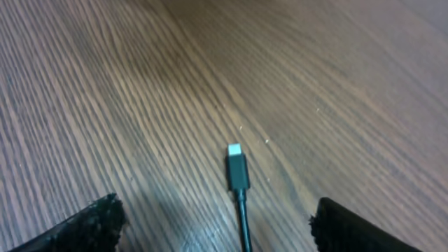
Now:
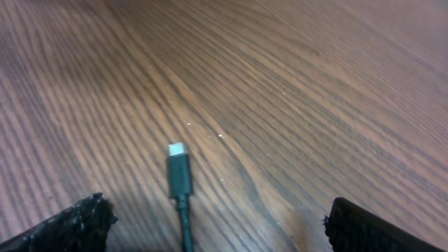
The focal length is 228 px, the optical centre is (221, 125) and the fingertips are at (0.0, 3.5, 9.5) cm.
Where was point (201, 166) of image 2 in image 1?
[252, 166]
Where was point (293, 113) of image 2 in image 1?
[325, 128]
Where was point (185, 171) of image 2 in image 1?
[243, 169]
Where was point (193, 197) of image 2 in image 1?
[248, 191]
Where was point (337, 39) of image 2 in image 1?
[362, 64]
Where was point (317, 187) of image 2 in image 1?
[343, 195]
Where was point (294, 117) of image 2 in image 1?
[326, 132]
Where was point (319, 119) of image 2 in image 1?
[346, 136]
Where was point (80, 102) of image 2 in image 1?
[149, 96]
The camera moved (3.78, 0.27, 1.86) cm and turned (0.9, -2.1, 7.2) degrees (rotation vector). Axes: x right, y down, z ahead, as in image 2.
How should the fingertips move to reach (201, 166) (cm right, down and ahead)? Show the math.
Same point in image 1: (252, 166)
Lens distortion: small
Without the rotation = (252, 166) rotated by (-0.9, 2.1, -7.2) degrees = (266, 165)
Shift in x = 266 - 201 = 65 px
Pixels from centre = 266 - 221 = 45 px
Depth = (focal length * move right - pixels from centre * move ahead) / shift = (228 * 3.78 - 45 * 1.86) / 65 = (861.84 - 83.7) / 65 = 778.14 / 65 = 12.0 cm
Right of the camera = (x - centre x) * depth / focal length = (201 - 221) * 12.0 / 228 = -1.1 cm
Down from the camera = (y - centre y) * depth / focal length = (166 - 125) * 12.0 / 228 = 2.2 cm
From the fingertips = (right, down, depth) - fingertips = (-1.1, 2.2, 12.0) - (0.0, 3.5, 9.5) = (-1.1, -1.3, 2.5) cm
Is that point where the fingertips would close? no
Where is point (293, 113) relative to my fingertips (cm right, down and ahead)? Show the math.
Same point in image 1: (325, 128)
Lens distortion: small
Without the rotation = (325, 128) rotated by (-0.9, 2.1, -7.2) degrees = (335, 118)
Shift in x = 335 - 293 = 42 px
Pixels from centre = 335 - 221 = 114 px
Depth = (focal length * move right - pixels from centre * move ahead) / shift = (228 * 3.78 - 114 * 1.86) / 42 = (861.84 - 212.04) / 42 = 649.8 / 42 = 15.5 cm
Right of the camera = (x - centre x) * depth / focal length = (293 - 221) * 15.5 / 228 = 4.9 cm
Down from the camera = (y - centre y) * depth / focal length = (113 - 125) * 15.5 / 228 = -0.8 cm
From the fingertips = (right, down, depth) - fingertips = (4.9, -0.8, 15.5) - (0.0, 3.5, 9.5) = (4.9, -4.3, 6.0) cm
Is that point where the fingertips would close? no
